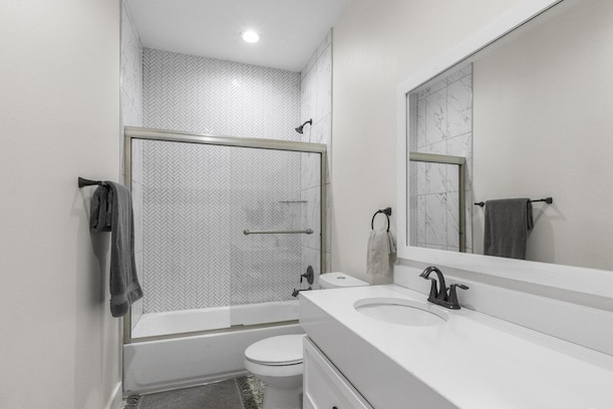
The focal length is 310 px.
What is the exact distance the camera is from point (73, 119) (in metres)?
1.27

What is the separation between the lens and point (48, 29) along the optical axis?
107cm

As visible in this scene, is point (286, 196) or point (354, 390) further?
point (286, 196)

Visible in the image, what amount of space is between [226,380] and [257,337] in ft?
1.13

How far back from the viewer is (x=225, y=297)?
9.21 ft

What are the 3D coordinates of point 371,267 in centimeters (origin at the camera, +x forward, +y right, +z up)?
(160, 33, -32)

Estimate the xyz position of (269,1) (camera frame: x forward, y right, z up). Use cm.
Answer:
(220, -26, 141)

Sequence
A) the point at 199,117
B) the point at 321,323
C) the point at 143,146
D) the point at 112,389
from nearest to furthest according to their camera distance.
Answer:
the point at 321,323 → the point at 112,389 → the point at 143,146 → the point at 199,117

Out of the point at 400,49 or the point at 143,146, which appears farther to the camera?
the point at 143,146

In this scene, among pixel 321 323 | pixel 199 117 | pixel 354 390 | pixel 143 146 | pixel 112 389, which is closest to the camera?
pixel 354 390

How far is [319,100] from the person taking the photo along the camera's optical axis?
2.72 metres

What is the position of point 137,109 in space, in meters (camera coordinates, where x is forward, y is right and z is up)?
(2.59, -1.37, 0.77)

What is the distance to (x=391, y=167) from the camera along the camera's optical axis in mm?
1625

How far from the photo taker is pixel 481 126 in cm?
113

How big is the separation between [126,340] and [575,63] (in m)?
2.59

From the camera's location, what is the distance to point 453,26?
4.09ft

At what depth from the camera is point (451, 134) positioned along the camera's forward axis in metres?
1.27

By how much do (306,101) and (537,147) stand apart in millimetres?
2417

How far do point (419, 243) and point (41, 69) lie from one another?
5.10ft

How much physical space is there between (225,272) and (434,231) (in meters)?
1.98

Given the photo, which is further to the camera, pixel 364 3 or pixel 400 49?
pixel 364 3

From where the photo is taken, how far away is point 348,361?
0.92m

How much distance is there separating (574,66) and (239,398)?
2295mm
